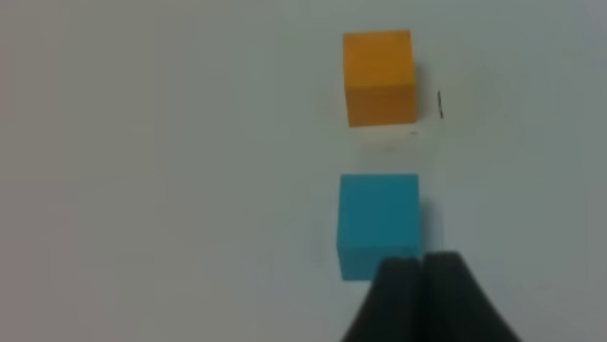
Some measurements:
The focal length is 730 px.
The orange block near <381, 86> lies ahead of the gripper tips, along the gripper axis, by 28 cm.
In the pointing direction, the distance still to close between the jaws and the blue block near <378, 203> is 22 cm.
